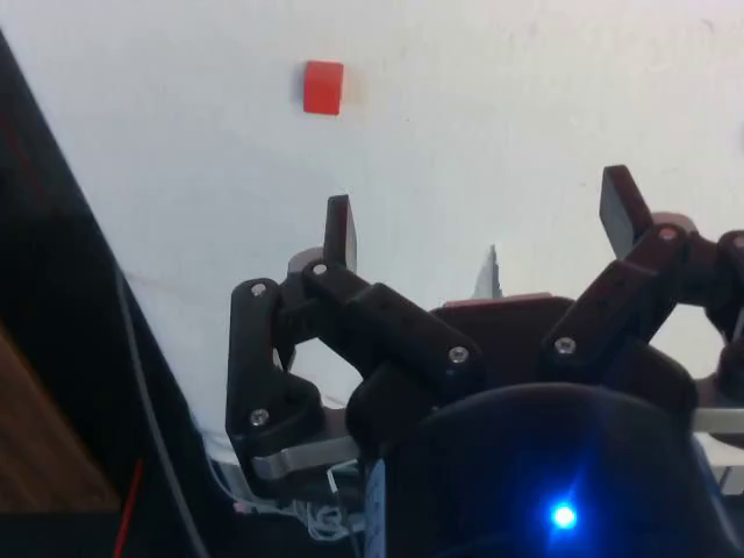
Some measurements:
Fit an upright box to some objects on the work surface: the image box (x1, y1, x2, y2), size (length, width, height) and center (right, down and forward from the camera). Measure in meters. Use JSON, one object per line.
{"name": "red cube", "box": [303, 60, 343, 115], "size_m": [0.030, 0.030, 0.029], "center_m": [-0.038, -0.151, 0.561]}

